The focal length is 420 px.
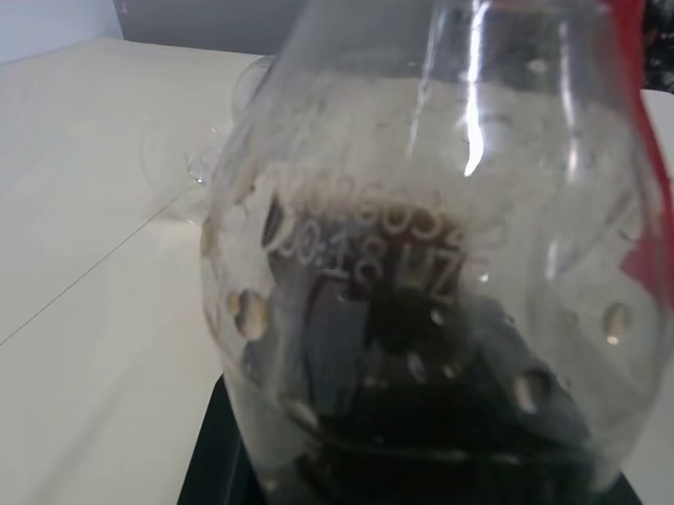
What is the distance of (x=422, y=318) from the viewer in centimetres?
11.0

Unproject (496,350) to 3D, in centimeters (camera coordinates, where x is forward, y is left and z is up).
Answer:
(10.4, -4.0, -2.4)

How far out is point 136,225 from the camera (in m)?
0.251

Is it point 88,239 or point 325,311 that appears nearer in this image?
point 325,311

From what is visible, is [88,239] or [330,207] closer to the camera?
[330,207]

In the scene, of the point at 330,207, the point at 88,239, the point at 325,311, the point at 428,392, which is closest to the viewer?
the point at 428,392

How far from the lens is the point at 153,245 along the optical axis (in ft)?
0.775

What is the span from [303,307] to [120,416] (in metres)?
0.093

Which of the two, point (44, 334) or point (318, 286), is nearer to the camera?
point (318, 286)

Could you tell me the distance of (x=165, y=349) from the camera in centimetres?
17.8

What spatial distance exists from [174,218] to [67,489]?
0.524 feet

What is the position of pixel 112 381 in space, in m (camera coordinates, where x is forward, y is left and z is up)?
(0.165, 0.089, -0.050)

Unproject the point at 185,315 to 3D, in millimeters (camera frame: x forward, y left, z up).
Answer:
(195, 70, -28)

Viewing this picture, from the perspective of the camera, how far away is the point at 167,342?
0.181 metres

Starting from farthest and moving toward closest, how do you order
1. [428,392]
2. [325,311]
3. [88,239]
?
[88,239] > [325,311] > [428,392]

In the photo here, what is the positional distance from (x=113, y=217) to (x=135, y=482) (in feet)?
0.568

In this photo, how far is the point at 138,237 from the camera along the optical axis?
24.2 cm

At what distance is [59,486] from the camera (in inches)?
5.22

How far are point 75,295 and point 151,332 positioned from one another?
52 millimetres

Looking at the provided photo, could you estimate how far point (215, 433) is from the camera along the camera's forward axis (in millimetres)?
64

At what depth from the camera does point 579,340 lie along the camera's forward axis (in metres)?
0.120

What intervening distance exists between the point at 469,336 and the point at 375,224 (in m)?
0.056
